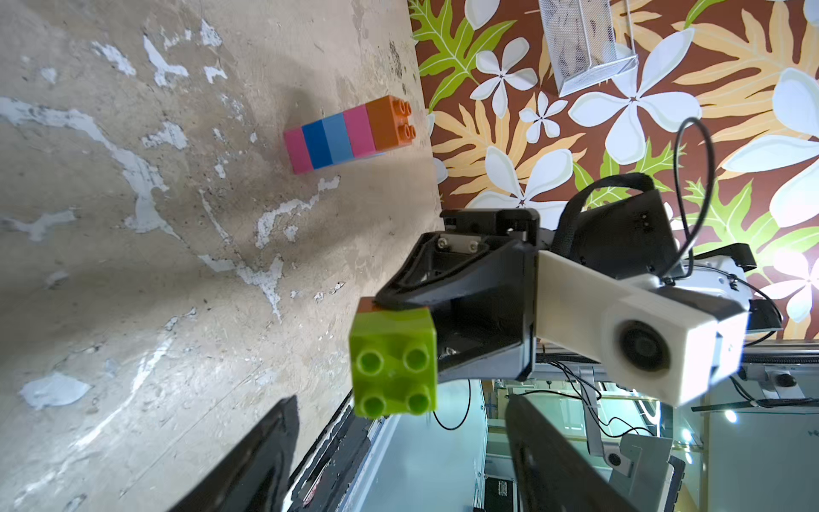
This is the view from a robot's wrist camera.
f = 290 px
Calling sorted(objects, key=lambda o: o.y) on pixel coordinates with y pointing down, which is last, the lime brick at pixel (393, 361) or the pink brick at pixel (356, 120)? The lime brick
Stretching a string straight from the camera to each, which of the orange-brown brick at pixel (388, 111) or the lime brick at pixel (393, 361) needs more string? The orange-brown brick
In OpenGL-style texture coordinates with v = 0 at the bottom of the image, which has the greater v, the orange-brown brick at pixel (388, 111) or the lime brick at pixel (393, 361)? The orange-brown brick
